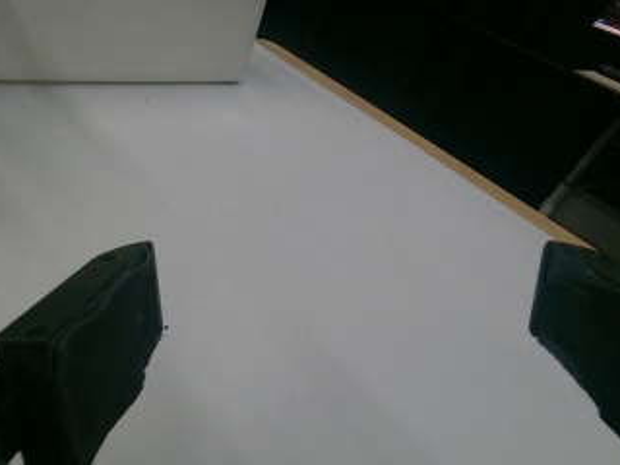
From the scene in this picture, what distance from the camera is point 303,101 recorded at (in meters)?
0.492

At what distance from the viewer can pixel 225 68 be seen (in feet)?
1.446

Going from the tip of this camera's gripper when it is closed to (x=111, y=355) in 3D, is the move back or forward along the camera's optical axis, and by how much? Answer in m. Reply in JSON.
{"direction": "back", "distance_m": 0.041}

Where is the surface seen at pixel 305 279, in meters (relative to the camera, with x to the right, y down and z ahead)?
(-0.003, 0.029, 0.256)

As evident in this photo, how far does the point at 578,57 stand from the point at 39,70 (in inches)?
80.98

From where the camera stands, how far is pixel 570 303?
84mm

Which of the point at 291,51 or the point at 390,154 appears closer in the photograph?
the point at 390,154

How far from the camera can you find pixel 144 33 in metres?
0.359

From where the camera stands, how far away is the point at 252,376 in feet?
0.636

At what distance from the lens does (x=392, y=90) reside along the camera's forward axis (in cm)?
162.0

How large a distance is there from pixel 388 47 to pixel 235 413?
160.5 cm

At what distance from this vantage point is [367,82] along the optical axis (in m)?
1.642

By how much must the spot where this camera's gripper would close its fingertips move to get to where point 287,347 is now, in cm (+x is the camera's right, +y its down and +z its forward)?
(-1.9, 5.2, 10.0)

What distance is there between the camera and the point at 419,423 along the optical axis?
0.667ft

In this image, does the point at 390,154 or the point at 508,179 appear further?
the point at 508,179

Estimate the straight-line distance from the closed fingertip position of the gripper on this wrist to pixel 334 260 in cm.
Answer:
16.8

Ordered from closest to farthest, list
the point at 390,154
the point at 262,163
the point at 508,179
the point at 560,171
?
the point at 262,163
the point at 390,154
the point at 560,171
the point at 508,179

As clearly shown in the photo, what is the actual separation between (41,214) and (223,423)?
0.152 metres

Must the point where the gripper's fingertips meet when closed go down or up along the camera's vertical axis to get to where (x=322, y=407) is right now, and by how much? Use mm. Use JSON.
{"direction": "down", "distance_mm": 74}

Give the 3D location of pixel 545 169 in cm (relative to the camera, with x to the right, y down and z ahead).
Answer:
(99.2, -26.5, 177.3)

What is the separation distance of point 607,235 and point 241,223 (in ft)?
5.586

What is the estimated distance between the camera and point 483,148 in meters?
1.902

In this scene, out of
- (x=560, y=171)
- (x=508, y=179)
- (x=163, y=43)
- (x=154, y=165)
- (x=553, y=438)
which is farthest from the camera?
(x=508, y=179)

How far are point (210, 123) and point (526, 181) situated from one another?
6.059ft

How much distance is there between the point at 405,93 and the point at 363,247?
144.0cm

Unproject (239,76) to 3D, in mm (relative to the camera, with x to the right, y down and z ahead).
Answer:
(-78, -172, 462)

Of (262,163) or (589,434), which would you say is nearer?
(589,434)
